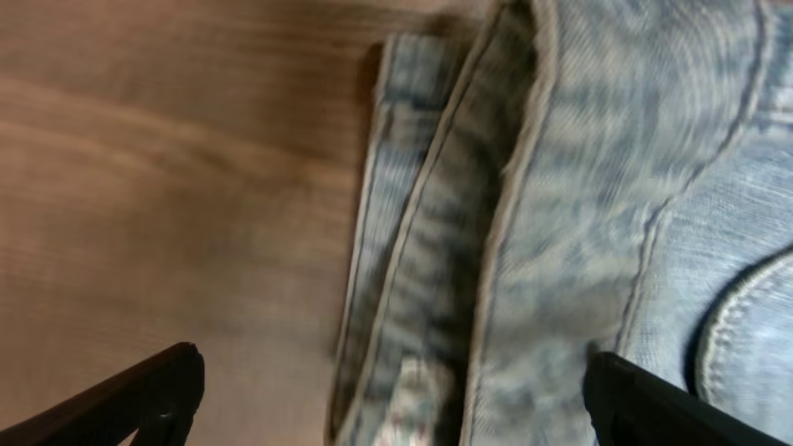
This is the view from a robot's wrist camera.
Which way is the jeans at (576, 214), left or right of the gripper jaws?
right
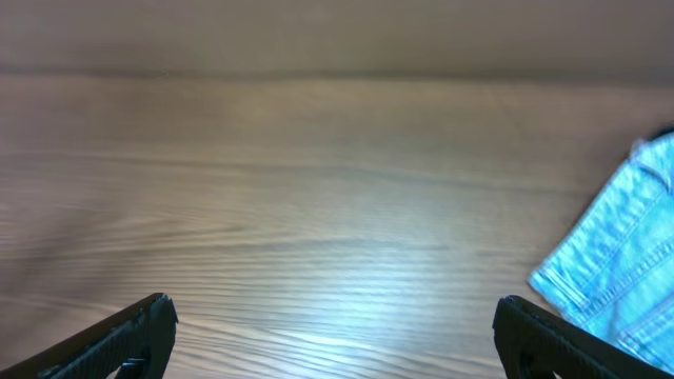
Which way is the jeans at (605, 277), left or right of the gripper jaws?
right
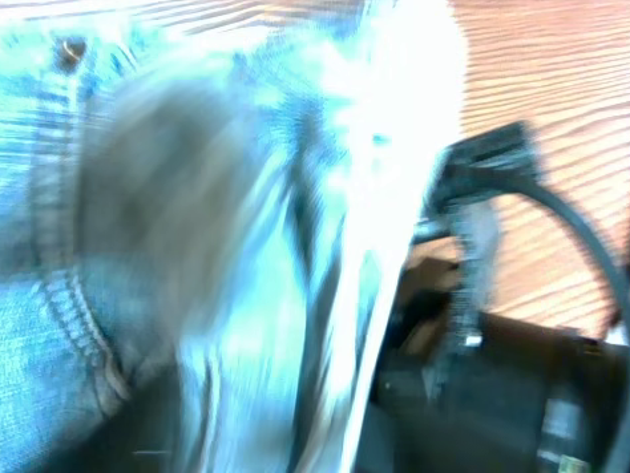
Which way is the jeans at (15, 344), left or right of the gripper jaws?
left
